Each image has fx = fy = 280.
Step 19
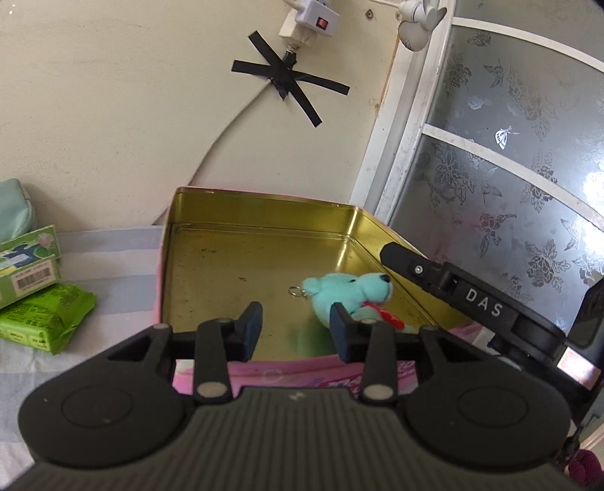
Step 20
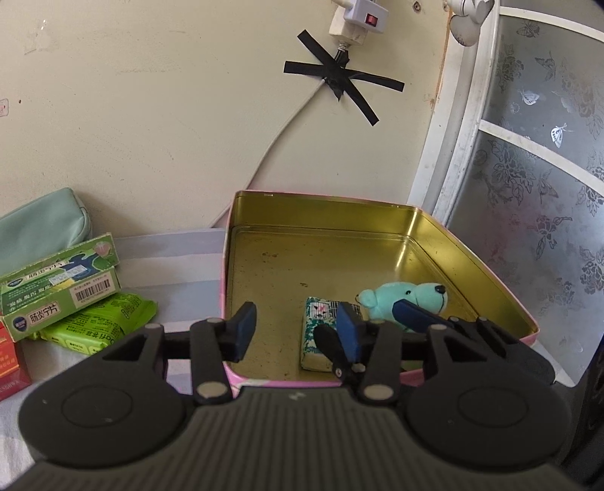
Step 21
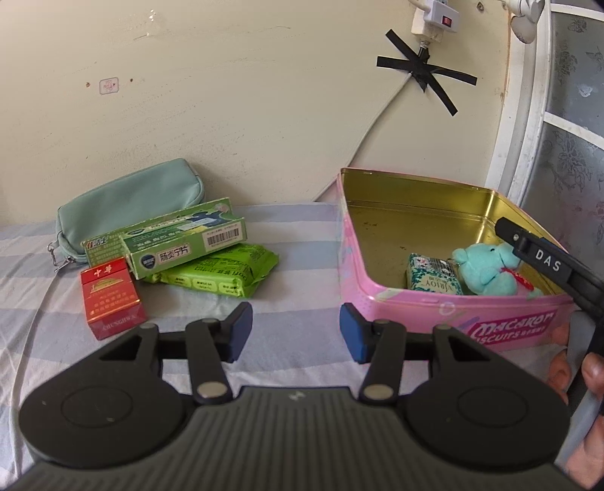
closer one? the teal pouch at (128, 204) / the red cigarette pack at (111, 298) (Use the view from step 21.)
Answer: The red cigarette pack.
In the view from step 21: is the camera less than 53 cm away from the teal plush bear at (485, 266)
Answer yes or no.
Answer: Yes.
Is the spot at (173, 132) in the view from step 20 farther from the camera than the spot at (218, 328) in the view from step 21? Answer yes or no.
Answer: Yes.
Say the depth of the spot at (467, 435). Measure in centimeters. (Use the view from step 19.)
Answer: 4.0 cm.
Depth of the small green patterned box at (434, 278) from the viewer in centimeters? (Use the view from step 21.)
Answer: 25.7 cm.
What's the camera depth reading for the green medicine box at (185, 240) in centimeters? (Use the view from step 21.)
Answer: 25.0 cm.
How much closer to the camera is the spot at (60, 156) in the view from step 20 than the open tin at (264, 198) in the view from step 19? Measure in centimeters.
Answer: 15.6 cm.
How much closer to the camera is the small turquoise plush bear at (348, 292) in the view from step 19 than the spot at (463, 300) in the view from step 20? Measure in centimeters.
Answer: 7.8 cm.
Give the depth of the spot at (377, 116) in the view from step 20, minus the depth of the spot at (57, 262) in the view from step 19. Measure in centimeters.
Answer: 20.3 cm.
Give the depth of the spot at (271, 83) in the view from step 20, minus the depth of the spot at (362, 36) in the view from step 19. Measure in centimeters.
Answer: -7.3 cm.
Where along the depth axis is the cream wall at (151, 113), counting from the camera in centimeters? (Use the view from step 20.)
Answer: 30.1 cm.
